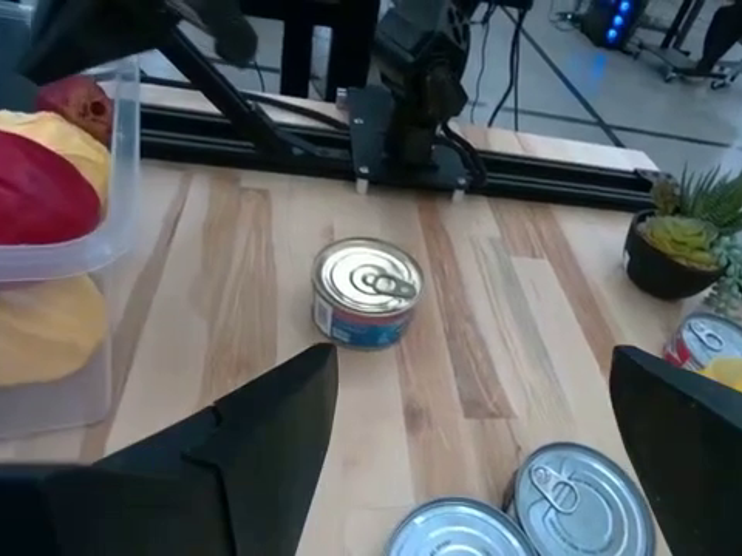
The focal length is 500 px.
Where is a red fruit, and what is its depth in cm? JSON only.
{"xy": [16, 200], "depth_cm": 19.7}
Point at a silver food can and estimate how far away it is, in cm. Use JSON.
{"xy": [710, 339], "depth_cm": 43.7}
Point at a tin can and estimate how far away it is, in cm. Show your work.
Location: (367, 272)
Edge pixels: (367, 238), (367, 348)
Size in pixels = 348 - 238 = 110 px
Actual size ~ 8.9 cm
Distance = focal length * actual size / size in pixels = 500 * 8.9 / 110 = 40.5 cm
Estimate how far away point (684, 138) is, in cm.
344.5
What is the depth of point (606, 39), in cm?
452.4
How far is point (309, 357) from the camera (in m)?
0.097
